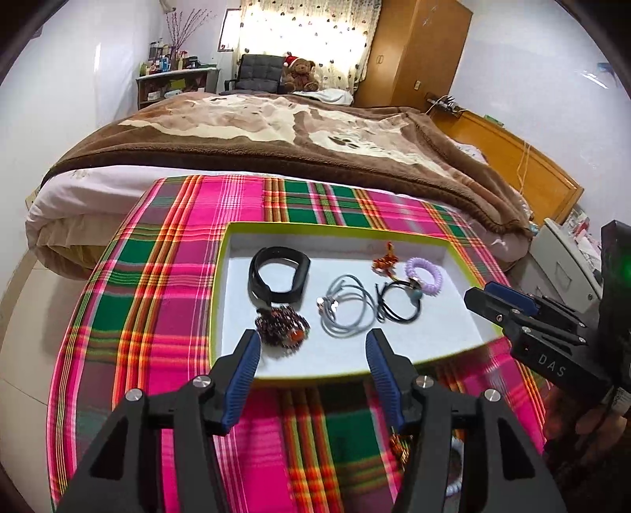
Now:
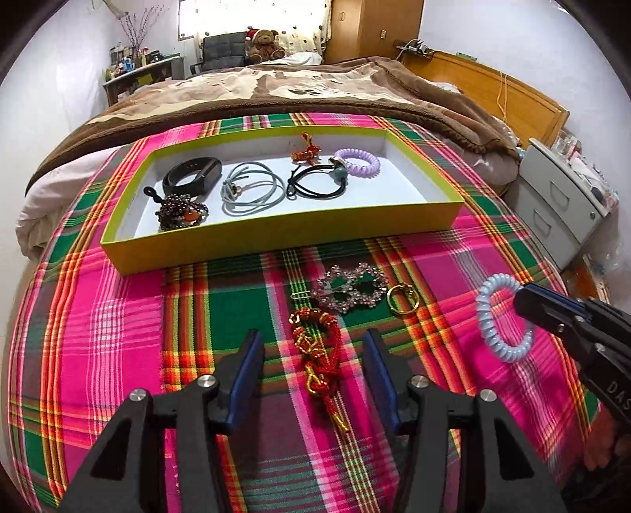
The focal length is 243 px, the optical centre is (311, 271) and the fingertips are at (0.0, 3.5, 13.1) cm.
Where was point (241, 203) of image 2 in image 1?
[341, 326]
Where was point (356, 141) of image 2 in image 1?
[422, 248]
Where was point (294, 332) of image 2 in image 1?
[395, 448]
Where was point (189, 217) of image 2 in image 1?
[295, 337]
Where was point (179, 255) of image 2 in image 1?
[292, 382]
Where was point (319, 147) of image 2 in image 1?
[397, 257]
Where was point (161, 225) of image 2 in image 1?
[263, 338]
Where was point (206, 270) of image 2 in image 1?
[318, 397]
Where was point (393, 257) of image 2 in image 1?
[451, 380]
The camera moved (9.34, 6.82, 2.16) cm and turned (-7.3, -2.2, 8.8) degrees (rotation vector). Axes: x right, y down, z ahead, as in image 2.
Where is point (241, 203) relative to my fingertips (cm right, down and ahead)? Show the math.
Match in image 1: (341, 326)
Lens distortion: small
Corrected for the turn = (341, 326) rotated by (7.3, 2.2, -8.8) degrees = (355, 289)
Disparity in x = 355 - 241 = 114 px
Pixels from centre = 355 - 311 = 44 px
Depth = (focal length * move right - pixels from centre * move ahead) / disparity = (243 * 9.34 - 44 * 2.16) / 114 = (2269.62 - 95.04) / 114 = 2174.58 / 114 = 19.1 cm
Right of the camera ≈ -5.8 cm
Down from the camera ≈ -5.6 cm
Offset = (right, down, depth) - fingertips = (-5.8, -5.6, 19.1) - (0.0, 3.5, 13.1) = (-5.8, -9.1, 6.0) cm
Between the fingers? no
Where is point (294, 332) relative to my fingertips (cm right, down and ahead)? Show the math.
Match in image 1: (395, 448)
Lens distortion: too large to triangulate
Depth by eye ≈ 12.8 cm
Right of the camera = (x - centre x) * depth / focal length = (294 - 311) * 12.8 / 243 = -0.9 cm
Down from the camera = (y - centre y) * depth / focal length = (332 - 271) * 12.8 / 243 = 3.2 cm
Offset = (right, down, depth) - fingertips = (-0.9, 3.2, 12.8) - (0.0, 3.5, 13.1) = (-0.9, -0.3, -0.3) cm
Between the fingers? yes
